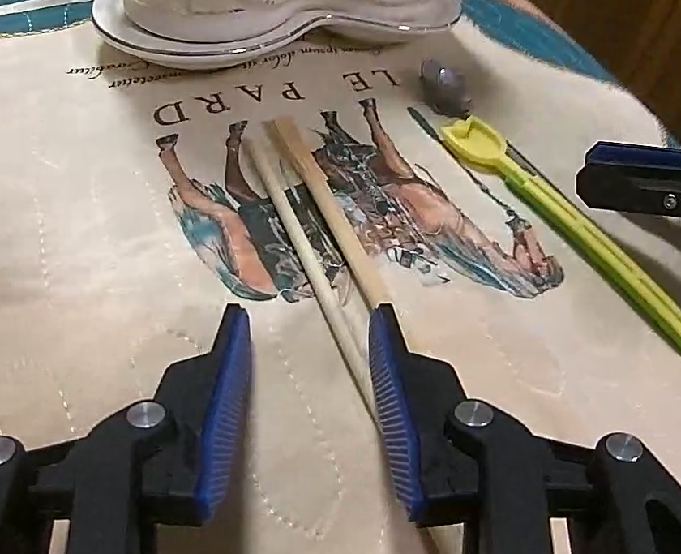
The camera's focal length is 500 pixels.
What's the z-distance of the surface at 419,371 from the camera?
9.9 cm
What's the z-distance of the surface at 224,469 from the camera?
8.2 cm
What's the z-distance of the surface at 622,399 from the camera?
14.0 cm
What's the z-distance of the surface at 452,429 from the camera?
8.2 cm
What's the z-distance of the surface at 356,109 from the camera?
19.7 cm
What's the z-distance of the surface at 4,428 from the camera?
9.9 cm
